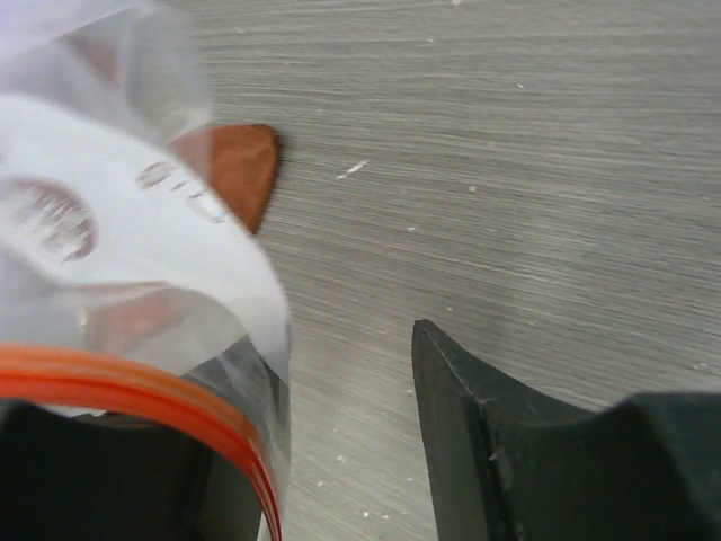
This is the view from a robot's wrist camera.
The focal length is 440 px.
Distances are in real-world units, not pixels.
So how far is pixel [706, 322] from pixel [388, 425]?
approximately 16.7 cm
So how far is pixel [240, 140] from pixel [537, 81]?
approximately 21.4 cm
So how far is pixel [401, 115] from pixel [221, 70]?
approximately 18.2 cm
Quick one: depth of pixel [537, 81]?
approximately 24.6 cm
